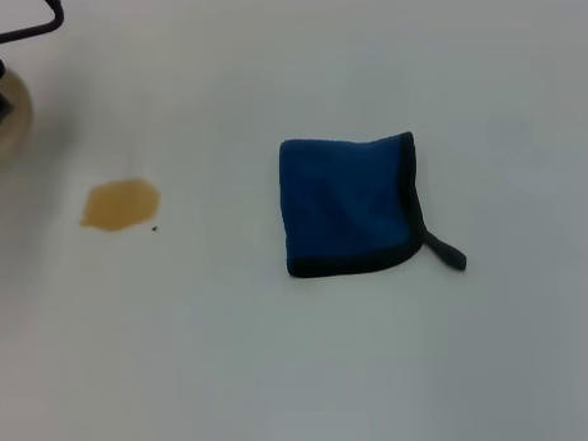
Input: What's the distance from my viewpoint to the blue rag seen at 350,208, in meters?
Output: Maybe 0.581 meters.
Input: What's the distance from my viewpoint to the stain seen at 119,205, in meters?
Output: Maybe 0.608 meters.
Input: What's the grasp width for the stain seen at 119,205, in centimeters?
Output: 5.8 centimeters wide.
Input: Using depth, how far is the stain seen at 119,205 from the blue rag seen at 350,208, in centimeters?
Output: I'd say 18.1 centimeters.
